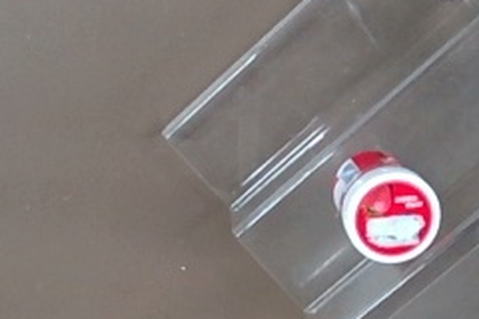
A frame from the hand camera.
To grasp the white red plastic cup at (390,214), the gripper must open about 47 millimetres.
